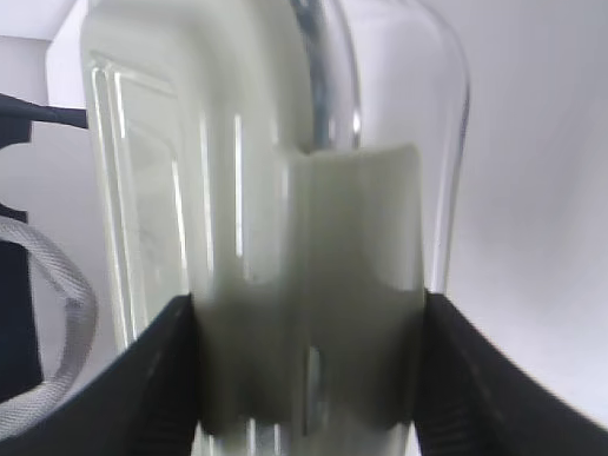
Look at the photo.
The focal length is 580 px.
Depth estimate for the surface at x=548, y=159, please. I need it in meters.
around 0.179 m

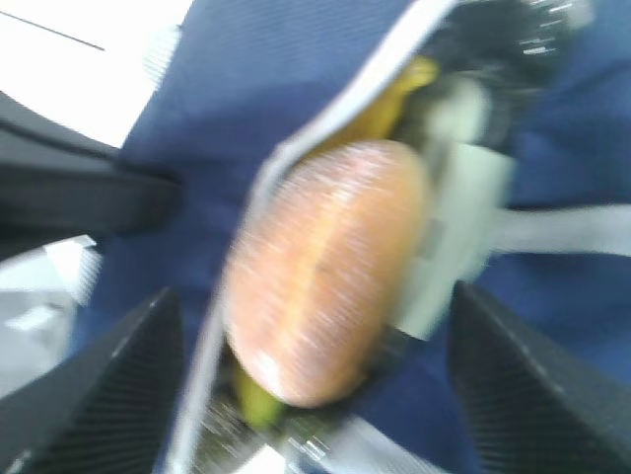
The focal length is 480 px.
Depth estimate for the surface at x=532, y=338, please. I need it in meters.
around 0.092 m

